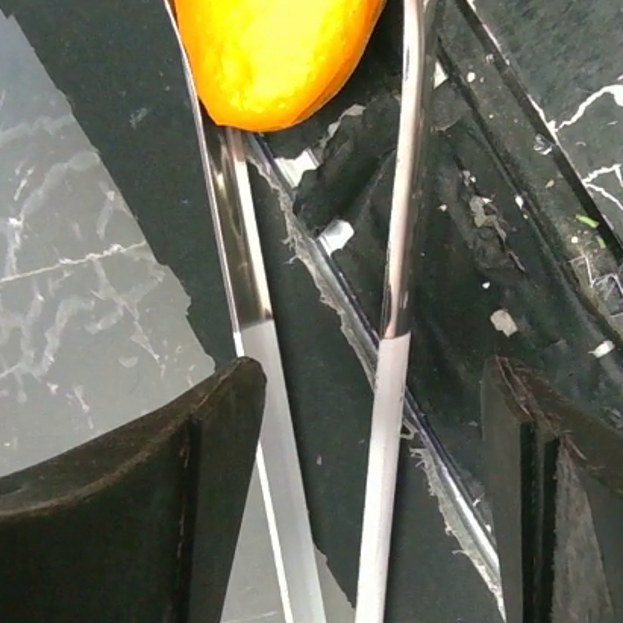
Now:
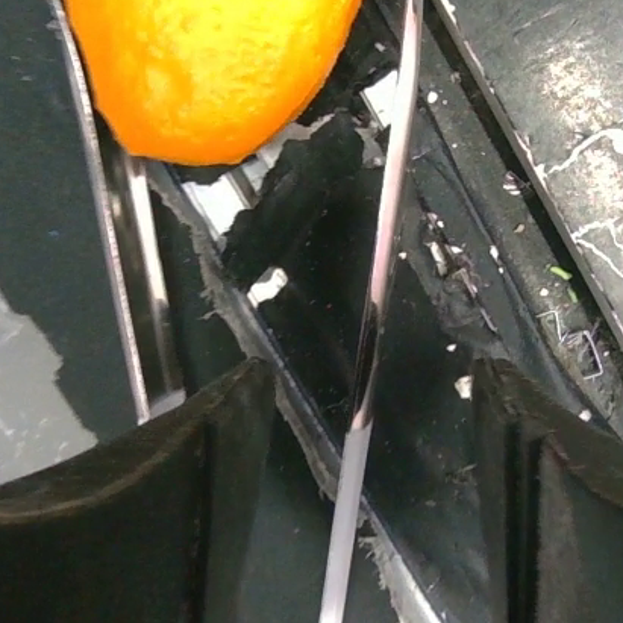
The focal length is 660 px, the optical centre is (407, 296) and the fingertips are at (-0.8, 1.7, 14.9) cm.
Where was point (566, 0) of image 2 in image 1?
out of view
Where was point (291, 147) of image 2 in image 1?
[347, 121]
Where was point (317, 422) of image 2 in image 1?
[374, 348]
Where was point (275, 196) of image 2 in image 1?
[335, 160]
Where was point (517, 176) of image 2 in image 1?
[544, 137]
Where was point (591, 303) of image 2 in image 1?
[618, 248]
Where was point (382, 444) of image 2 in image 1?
[430, 370]
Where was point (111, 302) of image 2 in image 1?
[217, 254]
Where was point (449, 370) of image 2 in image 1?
[485, 305]
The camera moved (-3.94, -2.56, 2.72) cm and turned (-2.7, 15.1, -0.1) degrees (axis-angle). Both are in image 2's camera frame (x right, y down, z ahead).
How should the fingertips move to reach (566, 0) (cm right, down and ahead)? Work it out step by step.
Match in image 1: out of view, so can't triangulate
Depth ≈ 14.8 cm
Right of the camera = (x − centre x) × depth / focal length = (566 − 407) × 14.8 / 660 = 3.6 cm
Down from the camera = (y − centre y) × depth / focal length = (0 − 296) × 14.8 / 660 = -6.6 cm
From the fingertips = (right, down, depth) − fingertips = (3.6, -6.6, 14.8) − (-0.8, 1.7, 14.9) = (4.4, -8.3, -0.1) cm
Would the fingertips close on that exact spot? no
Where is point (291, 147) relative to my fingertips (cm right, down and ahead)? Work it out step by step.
Match in image 1: (347, 121)
Lens distortion: small
With the camera's turn undone = (347, 121) rotated by (2.7, -15.1, 0.1) degrees = (161, 75)
Disparity in x = 161 − 291 = -130 px
Pixels from centre = 161 − 407 = -246 px
Depth = (focal length × move right − pixels from centre × move ahead) / disparity = (660 × (-3.94) − (-246) × 2.72) / (-130) = (-2600.4 − (-669.12)) / (-130) = -1931.28 / (-130) = 14.9 cm
Right of the camera = (x − centre x) × depth / focal length = (291 − 407) × 14.9 / 660 = -2.6 cm
Down from the camera = (y − centre y) × depth / focal length = (147 − 296) × 14.9 / 660 = -3.4 cm
From the fingertips = (right, down, depth) − fingertips = (-2.6, -3.4, 14.9) − (-0.8, 1.7, 14.9) = (-1.8, -5.1, 0.0) cm
Would the fingertips close on that exact spot? no
